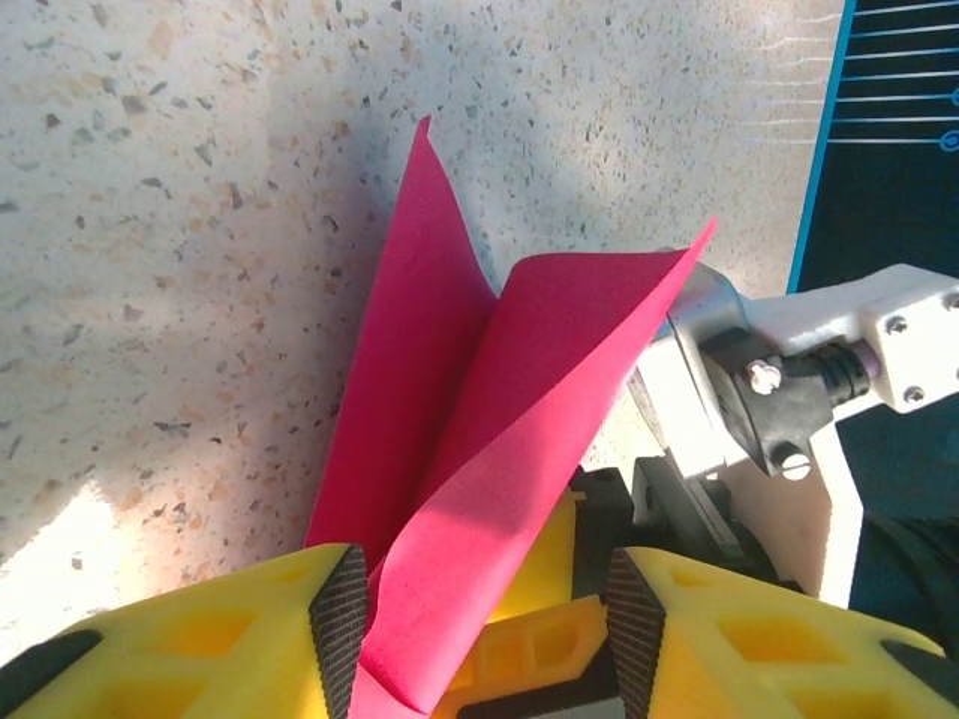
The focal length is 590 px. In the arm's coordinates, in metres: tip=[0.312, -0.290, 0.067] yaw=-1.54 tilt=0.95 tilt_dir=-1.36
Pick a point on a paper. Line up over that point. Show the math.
Paper: at (460, 352)
Going straight down, the gripper lands at: (274, 466)
Error right in the image ≈ 0.046 m
Error up in the image ≈ 0.017 m
Image right, in the arm's axes = (cos(yaw), sin(yaw)) = (cos(-1.54), sin(-1.54)) = (0.031, -1.000)
Image up, in the arm's axes = (-sin(yaw), cos(yaw)) = (1.000, 0.031)
Move = error right × image right + error up × image up = 0.046 × (0.031, -1.000) + 0.017 × (1.000, 0.031) = (0.018, -0.045) m
Goal = tip + move = (0.312, -0.290) + (0.018, -0.045) = (0.330, -0.335) m
Distance to move = √(0.018² + (-0.045)²) = 0.048 m
Lined up to begin with (within 0.02 m)? 0.048 ≥ 0.02, so no
